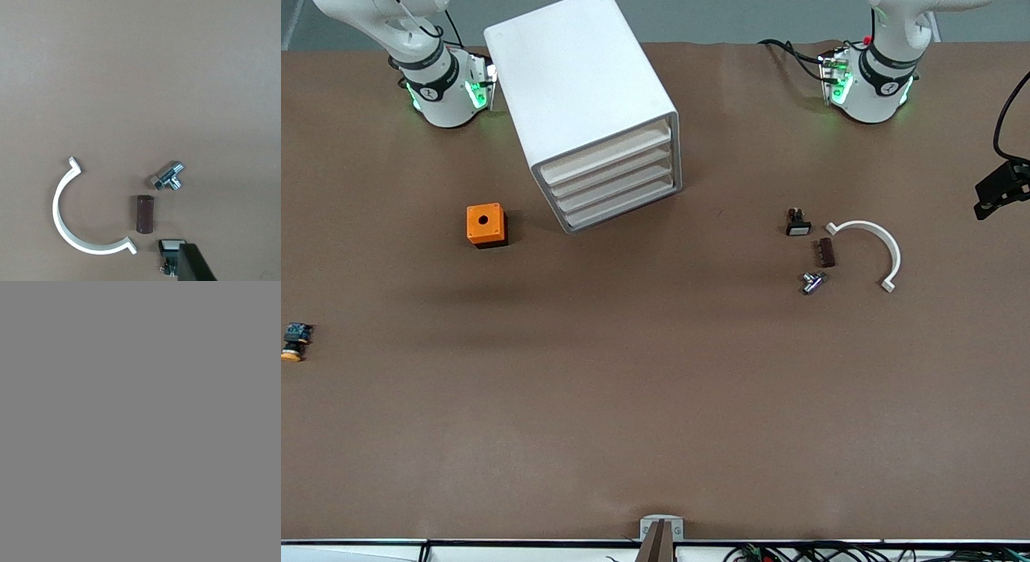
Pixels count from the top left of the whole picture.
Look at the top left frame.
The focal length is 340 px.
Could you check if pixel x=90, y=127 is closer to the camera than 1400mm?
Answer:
yes
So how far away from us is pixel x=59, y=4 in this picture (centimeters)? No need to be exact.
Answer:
Roughly 54cm.
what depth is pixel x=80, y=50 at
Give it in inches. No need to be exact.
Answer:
Close to 22in.
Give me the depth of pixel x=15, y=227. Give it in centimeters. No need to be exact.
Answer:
The depth is 59cm.
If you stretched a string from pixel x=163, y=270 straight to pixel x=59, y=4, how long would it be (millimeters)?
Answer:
Approximately 495mm.
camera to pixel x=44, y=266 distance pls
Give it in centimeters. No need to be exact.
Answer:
60cm or so.
